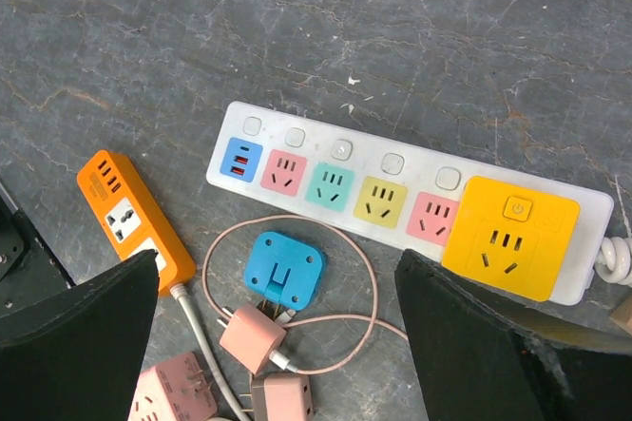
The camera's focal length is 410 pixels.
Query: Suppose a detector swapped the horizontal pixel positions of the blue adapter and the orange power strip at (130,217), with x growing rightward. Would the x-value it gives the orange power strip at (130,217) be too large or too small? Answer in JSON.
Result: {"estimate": "too large"}
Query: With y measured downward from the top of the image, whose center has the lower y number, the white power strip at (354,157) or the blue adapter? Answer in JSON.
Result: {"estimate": "the white power strip"}
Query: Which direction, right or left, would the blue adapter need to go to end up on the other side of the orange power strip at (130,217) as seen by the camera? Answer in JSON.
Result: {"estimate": "left"}
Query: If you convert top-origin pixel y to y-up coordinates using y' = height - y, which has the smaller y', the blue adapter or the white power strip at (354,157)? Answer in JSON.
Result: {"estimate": "the blue adapter"}
